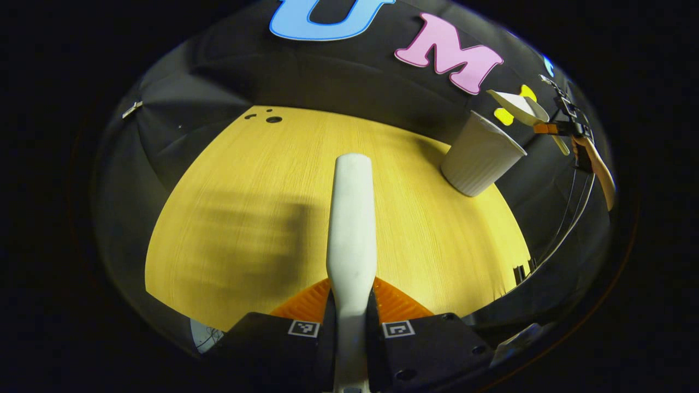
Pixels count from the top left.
Measured point to point, the black cloth wall at (328, 71) and the yellow wooden bench at (246, 218) are 0.528 m apart.
Compared with the yellow wooden bench at (246, 218), the point at (466, 237) is farther from the lens by 0.098 m.
The estimated depth of the black cloth wall at (328, 71) from the camera is 0.404 m.
The point at (339, 101) and the point at (263, 216) are 0.526 m apart.
Looking through the camera, the point at (339, 101) is about 0.541 m away.
